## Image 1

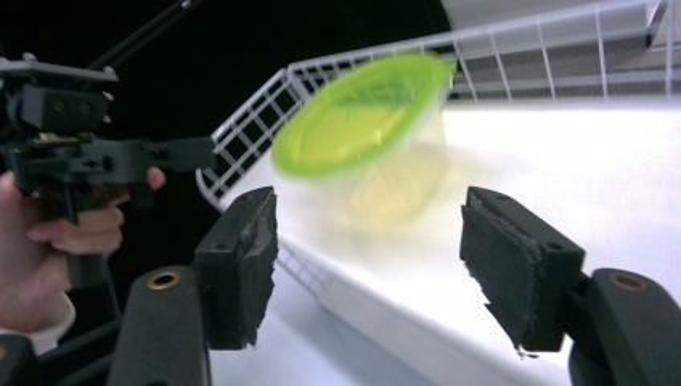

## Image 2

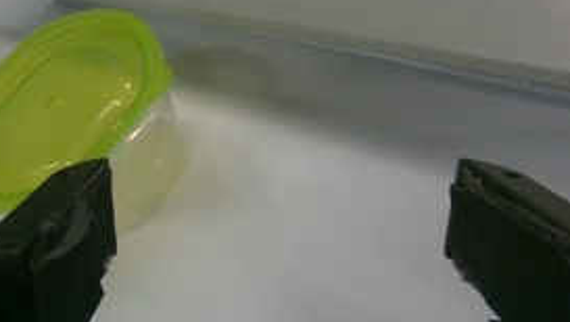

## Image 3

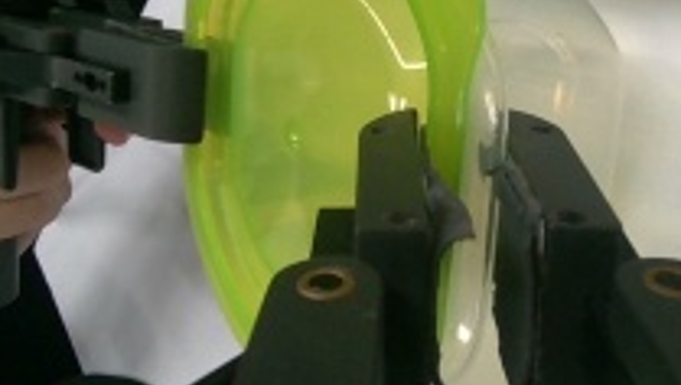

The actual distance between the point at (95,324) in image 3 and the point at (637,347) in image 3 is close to 36cm.
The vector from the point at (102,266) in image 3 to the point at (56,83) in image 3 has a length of 23cm.
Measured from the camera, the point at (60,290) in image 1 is 28cm away.
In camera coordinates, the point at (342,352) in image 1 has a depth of 39cm.
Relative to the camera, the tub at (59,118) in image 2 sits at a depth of 18cm.
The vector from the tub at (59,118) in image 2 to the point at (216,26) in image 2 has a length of 12cm.
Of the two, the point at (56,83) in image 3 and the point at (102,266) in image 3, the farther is the point at (102,266) in image 3.
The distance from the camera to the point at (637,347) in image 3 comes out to 6cm.
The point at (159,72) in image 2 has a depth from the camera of 18cm.
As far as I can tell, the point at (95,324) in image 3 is 38cm from the camera.
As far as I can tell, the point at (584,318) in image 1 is 7cm from the camera.
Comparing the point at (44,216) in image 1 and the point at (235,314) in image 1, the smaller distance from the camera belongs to the point at (235,314) in image 1.
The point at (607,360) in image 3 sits 7cm from the camera.
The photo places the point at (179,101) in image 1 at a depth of 87cm.
